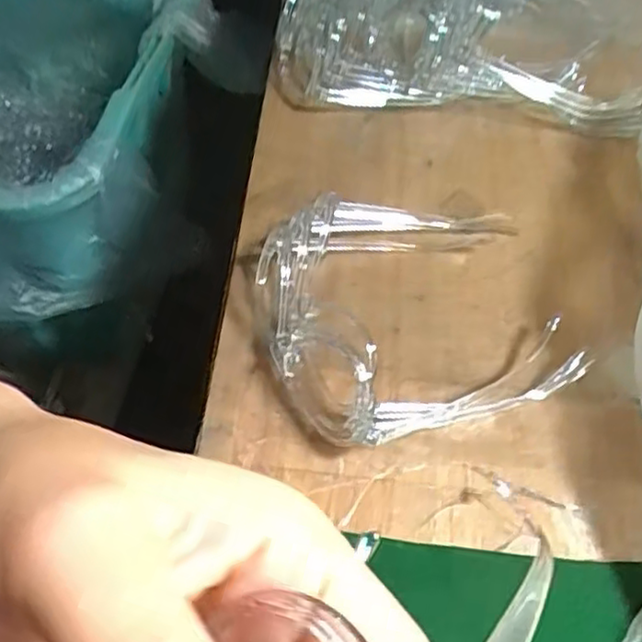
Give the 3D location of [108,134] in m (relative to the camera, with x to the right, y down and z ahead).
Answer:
(-0.192, -0.168, 0.616)

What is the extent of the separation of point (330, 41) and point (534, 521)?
1.144 ft

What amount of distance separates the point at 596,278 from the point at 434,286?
101mm

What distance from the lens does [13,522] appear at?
10.5 centimetres

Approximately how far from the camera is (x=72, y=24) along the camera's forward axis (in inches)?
33.15

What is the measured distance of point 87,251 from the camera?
642 mm

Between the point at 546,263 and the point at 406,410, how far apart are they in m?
0.155

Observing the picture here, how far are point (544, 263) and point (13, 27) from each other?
786 mm

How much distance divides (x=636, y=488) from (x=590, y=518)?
0.033 metres

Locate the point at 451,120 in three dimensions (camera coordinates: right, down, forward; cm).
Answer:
(9.2, -14.1, 48.1)

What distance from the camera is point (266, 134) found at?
46.5 cm

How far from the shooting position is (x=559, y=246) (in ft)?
1.417

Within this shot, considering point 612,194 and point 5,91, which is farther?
point 5,91

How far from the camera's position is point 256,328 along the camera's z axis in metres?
0.381

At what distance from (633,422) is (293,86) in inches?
13.20

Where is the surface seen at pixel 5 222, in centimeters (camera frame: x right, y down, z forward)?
(-26.4, -8.3, 57.2)

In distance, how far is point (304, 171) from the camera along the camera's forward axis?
440 millimetres

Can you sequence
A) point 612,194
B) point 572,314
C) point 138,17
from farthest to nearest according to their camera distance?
point 138,17, point 612,194, point 572,314

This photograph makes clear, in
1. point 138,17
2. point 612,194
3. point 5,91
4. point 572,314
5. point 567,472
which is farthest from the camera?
point 5,91

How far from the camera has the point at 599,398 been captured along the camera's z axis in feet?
1.226

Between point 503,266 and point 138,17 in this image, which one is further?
point 138,17

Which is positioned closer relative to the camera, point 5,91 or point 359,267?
point 359,267

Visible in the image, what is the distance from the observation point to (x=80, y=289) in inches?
27.02
